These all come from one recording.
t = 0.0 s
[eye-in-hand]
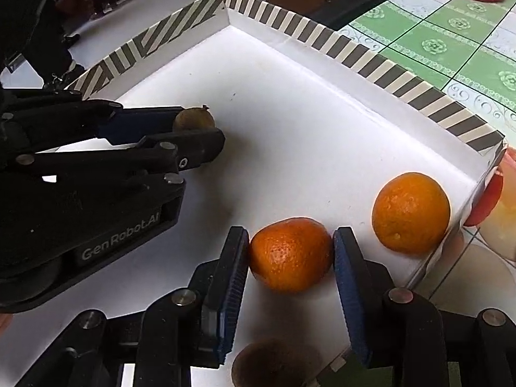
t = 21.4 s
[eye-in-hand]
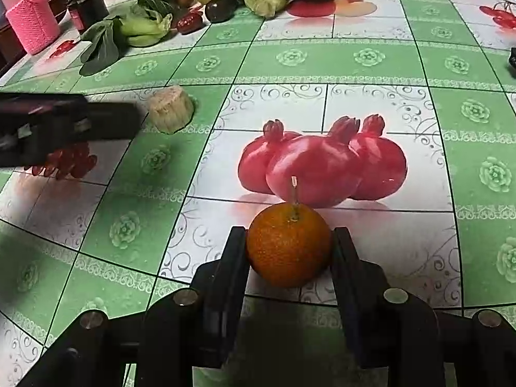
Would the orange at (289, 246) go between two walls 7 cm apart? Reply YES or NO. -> YES
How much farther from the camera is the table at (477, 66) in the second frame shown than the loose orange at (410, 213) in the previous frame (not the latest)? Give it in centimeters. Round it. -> 9
